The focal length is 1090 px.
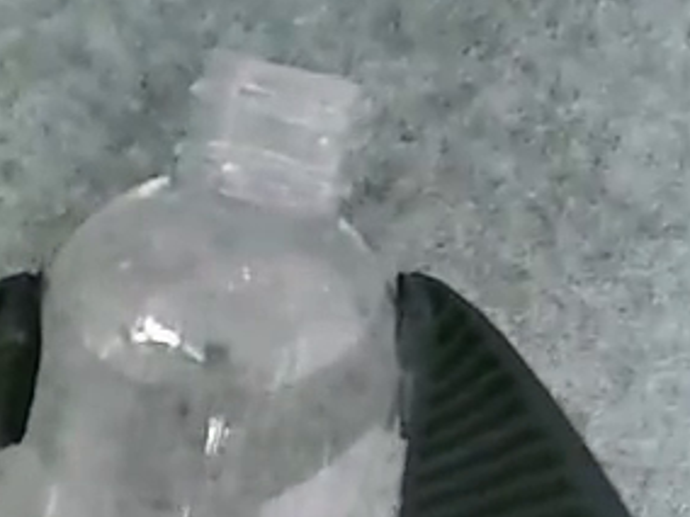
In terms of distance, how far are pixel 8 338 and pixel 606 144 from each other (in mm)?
91

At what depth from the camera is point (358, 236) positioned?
14.7 cm

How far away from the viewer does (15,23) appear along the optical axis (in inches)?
4.94

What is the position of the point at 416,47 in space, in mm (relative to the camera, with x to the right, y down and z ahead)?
(10, -28, 146)

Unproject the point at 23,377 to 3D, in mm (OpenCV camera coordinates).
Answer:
(-33, 12, 112)

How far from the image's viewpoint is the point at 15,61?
5.00 inches

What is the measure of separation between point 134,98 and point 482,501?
0.065 meters

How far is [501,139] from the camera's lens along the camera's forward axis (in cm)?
15.5

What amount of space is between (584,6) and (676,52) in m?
0.017

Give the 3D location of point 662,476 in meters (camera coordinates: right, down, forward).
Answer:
(0.050, 0.034, 0.184)

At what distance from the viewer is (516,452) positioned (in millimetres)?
105

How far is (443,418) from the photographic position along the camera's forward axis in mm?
110

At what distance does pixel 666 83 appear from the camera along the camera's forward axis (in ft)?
0.531

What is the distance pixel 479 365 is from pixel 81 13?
62mm

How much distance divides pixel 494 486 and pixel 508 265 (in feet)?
0.211

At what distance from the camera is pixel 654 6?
0.516 feet

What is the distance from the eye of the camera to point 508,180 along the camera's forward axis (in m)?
0.157
